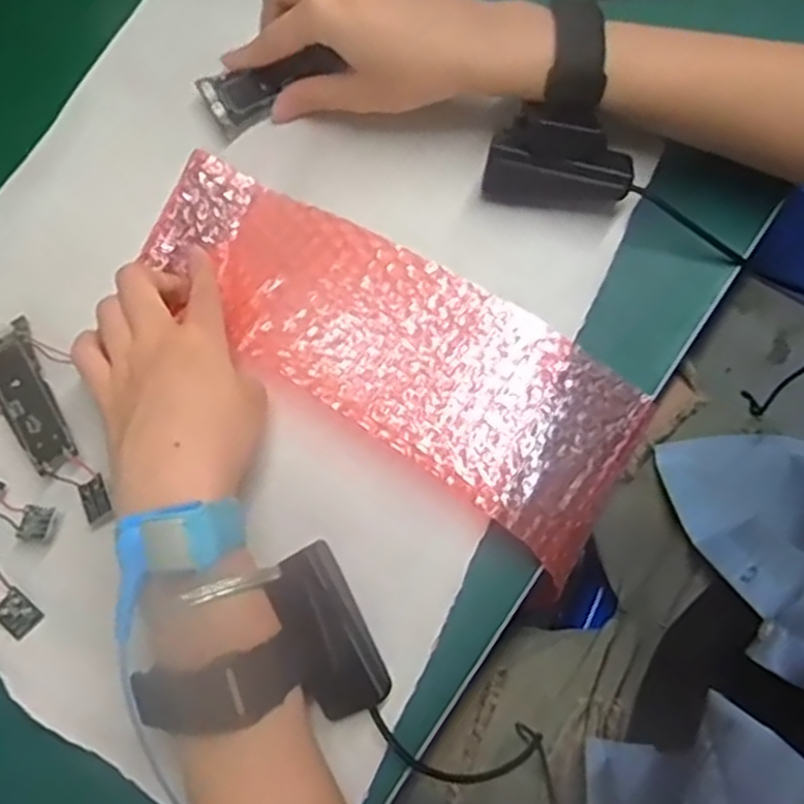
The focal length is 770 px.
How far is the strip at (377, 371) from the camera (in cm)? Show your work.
Edges: (179, 177), (610, 488)
Real size ≈ 25.9 cm
Apparent size = √((610 - 179)² + (488 - 177)²) = 531 px
Depth = focal length · real size / apparent size = 770 · 25.9 / 531 = 37.6 cm
